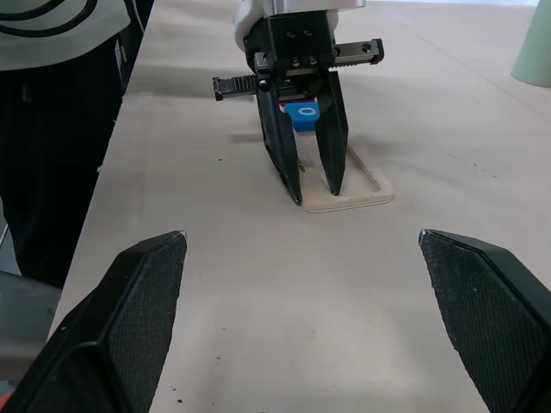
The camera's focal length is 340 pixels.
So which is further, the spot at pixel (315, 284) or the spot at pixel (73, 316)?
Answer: the spot at pixel (315, 284)
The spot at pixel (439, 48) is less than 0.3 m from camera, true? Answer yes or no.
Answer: no
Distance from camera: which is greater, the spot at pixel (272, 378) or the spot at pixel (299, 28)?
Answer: the spot at pixel (299, 28)
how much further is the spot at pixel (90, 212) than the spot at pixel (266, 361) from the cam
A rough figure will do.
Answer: 0.06 m
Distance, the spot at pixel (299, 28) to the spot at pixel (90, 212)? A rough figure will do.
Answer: 0.16 m
